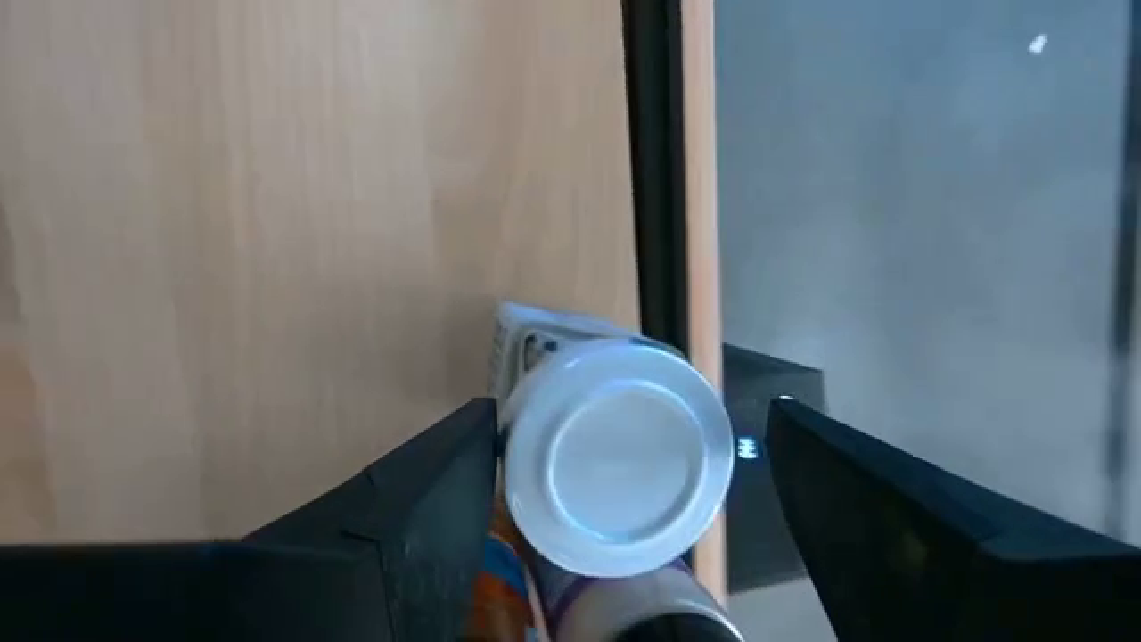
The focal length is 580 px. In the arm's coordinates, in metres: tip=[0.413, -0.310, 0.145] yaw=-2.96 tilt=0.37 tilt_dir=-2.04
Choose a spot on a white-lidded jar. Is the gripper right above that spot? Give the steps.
White-lidded jar: pixel (617, 457)
Spot straight below the gripper: (632, 422)
Gap right in the image ≈ -0.005 m
Gap up in the image ≈ -0.005 m
Image right, in the arm's axes = (cos(yaw), sin(yaw)) = (cos(-2.96), sin(-2.96)) = (-0.984, -0.181)
Image up, in the arm's axes = (-sin(yaw), cos(yaw)) = (0.181, -0.984)
Move = gap right × image right + gap up × image up = -0.005 × (-0.984, -0.181) + (-0.005) × (0.181, -0.984) = (0.004, 0.006) m
Goal = tip + move = (0.413, -0.310) + (0.004, 0.006) = (0.417, -0.304) m
Length of the move = √(0.004² + 0.006²) = 0.007 m
Lined up (within 0.02 m)? 0.007 < 0.02, so yes
